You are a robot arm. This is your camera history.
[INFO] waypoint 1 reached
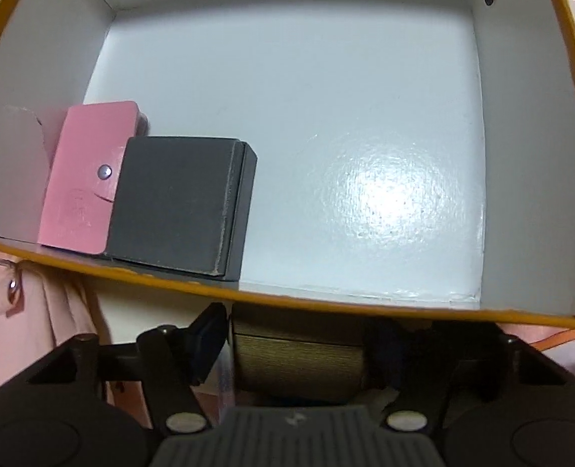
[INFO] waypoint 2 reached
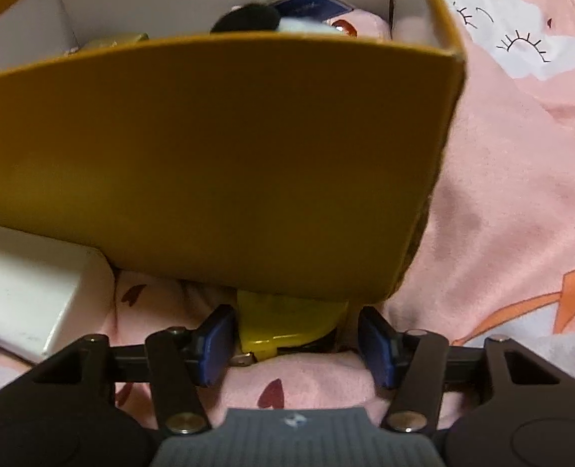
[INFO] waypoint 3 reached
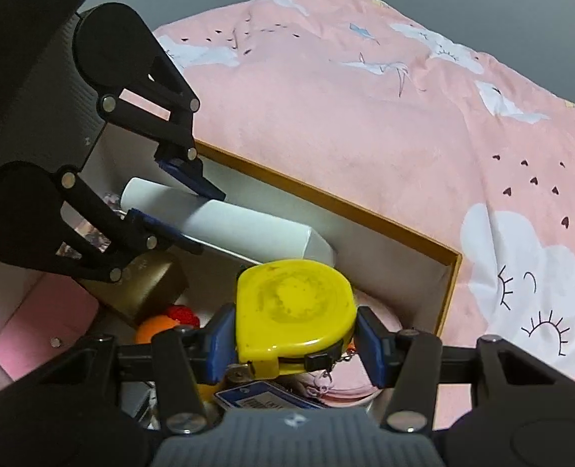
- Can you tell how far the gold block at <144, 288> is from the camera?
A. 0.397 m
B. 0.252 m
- B
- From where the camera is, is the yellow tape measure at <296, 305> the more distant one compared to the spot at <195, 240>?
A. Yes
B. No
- B
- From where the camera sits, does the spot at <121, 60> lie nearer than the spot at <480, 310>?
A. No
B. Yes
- B
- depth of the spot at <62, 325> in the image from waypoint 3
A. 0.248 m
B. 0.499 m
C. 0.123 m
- A
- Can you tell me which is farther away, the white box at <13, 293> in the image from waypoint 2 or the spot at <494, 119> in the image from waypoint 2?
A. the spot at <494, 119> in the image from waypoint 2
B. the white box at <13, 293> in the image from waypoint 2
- A
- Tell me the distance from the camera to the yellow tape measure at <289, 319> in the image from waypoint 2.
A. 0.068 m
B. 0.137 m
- B
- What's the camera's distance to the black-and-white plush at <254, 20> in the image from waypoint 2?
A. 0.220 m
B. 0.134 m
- B
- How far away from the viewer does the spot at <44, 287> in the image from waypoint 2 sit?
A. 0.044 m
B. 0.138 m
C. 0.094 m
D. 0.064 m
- B
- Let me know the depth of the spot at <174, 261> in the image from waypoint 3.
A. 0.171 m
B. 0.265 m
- B
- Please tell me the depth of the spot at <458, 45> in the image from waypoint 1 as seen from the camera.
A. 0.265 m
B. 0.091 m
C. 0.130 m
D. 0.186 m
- D
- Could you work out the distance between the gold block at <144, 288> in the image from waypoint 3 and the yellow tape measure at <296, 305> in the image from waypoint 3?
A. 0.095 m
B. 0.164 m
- B
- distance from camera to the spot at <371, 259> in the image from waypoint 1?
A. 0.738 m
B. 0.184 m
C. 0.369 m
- B
